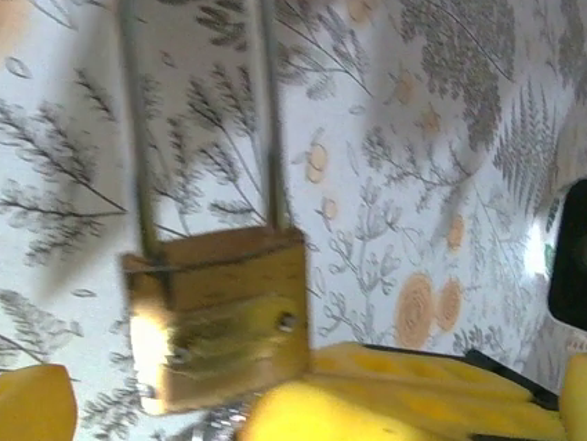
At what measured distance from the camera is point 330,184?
19.5cm

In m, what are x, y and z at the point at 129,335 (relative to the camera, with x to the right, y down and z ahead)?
(-0.041, 0.028, 0.135)

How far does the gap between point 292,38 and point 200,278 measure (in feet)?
0.352

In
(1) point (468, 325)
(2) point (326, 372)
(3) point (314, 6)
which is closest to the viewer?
(2) point (326, 372)

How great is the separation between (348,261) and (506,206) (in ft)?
0.602

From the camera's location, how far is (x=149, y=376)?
0.300 feet

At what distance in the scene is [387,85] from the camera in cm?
21.9

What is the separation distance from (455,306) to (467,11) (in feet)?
0.518

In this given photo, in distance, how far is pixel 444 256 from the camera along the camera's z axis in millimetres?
278

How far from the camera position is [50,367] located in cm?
9.2

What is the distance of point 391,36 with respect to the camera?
219mm

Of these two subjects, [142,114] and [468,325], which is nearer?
[142,114]

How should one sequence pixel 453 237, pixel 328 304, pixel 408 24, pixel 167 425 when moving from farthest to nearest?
pixel 453 237, pixel 408 24, pixel 328 304, pixel 167 425

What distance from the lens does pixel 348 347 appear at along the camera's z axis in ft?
0.412

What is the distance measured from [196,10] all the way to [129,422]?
0.108 m

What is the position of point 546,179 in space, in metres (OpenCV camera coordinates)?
(0.199, -0.033, 0.416)

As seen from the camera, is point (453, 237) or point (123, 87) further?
point (453, 237)

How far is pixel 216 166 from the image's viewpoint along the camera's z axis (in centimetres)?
15.2

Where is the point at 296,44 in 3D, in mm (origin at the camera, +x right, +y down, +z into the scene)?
(1, -57, 173)

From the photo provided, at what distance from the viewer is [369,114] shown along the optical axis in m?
0.211

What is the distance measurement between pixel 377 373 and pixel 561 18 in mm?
413

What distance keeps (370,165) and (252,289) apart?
0.132 metres

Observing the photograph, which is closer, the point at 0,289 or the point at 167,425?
the point at 0,289
